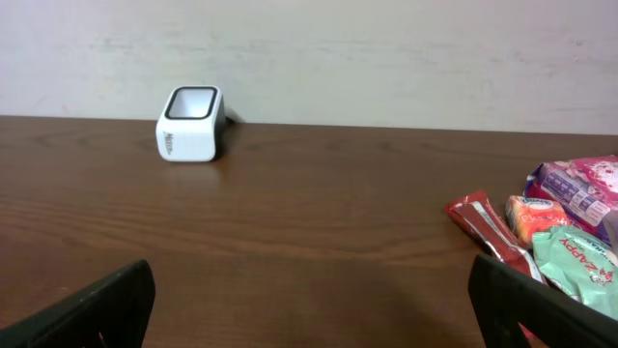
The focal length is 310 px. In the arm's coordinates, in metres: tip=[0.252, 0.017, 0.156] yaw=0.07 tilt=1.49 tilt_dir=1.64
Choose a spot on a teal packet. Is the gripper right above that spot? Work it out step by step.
Teal packet: at (575, 260)
Going straight down, the gripper lands: below the picture
Error right in the picture ≈ 0.229 m
Error up in the picture ≈ 0.129 m
Picture right, in the arm's axes = (cos(yaw), sin(yaw)) = (cos(0.07), sin(0.07)) = (0.998, 0.070)
Picture up, in the arm's axes = (-sin(yaw), cos(yaw)) = (-0.070, 0.998)
Move = error right · picture right + error up · picture up = 0.229 · (0.998, 0.070) + 0.129 · (-0.070, 0.998) = (0.220, 0.145) m
Target = tip + move = (0.252, 0.017) + (0.220, 0.145) = (0.472, 0.162) m
Distance to move = √(0.220² + 0.145²) = 0.263 m
Lined up (within 0.02 m)? 0.263 ≥ 0.02, so no
